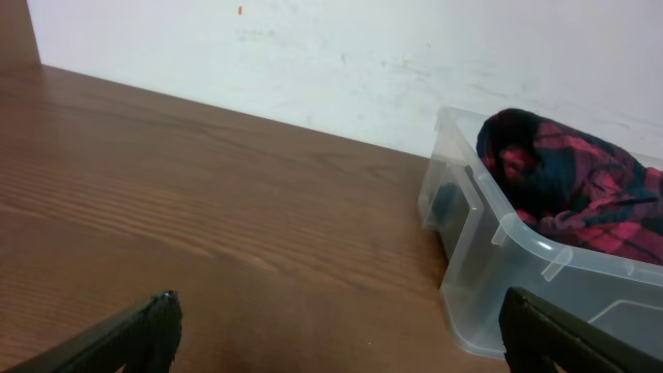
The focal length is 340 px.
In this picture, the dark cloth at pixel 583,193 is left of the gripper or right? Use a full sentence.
Relative to the end effector, the dark cloth at pixel 583,193 falls on the right.
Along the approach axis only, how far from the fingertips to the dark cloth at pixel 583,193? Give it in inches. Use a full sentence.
The dark cloth at pixel 583,193 lies ahead of the gripper tips, along the gripper axis, by 5.5 inches.
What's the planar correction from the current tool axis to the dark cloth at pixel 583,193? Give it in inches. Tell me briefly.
Move the gripper 6.9 inches right and 1.4 inches down.
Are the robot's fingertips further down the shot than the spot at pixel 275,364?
No.
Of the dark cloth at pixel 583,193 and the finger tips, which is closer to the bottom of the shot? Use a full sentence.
The finger tips are closer to the bottom edge than the dark cloth at pixel 583,193.
